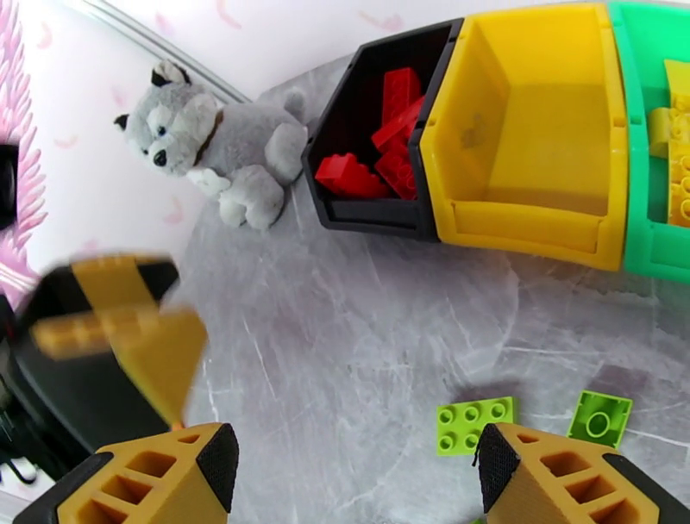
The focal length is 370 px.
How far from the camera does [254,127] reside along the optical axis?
38.6 centimetres

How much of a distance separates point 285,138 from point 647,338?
402mm

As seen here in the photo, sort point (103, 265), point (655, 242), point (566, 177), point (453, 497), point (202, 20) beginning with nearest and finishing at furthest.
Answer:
1. point (655, 242)
2. point (103, 265)
3. point (453, 497)
4. point (566, 177)
5. point (202, 20)

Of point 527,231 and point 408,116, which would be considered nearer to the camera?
point 527,231

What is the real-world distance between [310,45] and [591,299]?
1.730 feet

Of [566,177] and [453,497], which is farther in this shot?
[566,177]

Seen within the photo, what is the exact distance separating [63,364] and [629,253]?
233 millimetres

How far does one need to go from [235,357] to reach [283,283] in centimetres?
10.1

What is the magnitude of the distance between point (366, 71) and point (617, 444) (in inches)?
13.87

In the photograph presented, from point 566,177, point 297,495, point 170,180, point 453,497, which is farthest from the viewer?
point 170,180

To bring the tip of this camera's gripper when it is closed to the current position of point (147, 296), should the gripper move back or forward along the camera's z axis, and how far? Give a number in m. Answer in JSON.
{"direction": "forward", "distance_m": 0.084}

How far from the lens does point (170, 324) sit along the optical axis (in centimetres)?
10.4

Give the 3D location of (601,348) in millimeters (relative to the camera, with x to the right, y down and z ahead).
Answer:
(141, 49, 167)

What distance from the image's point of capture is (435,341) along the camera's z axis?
241 mm

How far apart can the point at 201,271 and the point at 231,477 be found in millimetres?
475

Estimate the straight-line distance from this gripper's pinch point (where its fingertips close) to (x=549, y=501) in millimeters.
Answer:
53

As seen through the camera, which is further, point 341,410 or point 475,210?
point 341,410

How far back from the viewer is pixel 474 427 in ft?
0.597

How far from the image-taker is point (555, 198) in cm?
21.6

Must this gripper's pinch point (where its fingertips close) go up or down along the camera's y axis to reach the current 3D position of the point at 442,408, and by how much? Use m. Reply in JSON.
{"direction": "down", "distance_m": 0.037}

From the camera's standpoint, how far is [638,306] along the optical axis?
0.159 metres

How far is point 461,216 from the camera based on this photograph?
0.213 meters

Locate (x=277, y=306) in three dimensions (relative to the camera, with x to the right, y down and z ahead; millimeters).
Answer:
(-79, 44, 364)

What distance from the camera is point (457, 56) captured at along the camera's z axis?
21.6 centimetres

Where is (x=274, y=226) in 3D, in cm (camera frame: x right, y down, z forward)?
(-9.5, -4.4, 42.3)

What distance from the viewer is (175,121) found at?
0.318 metres

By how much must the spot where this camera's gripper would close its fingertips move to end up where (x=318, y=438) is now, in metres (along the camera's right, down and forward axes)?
(-0.032, 0.092, 0.179)
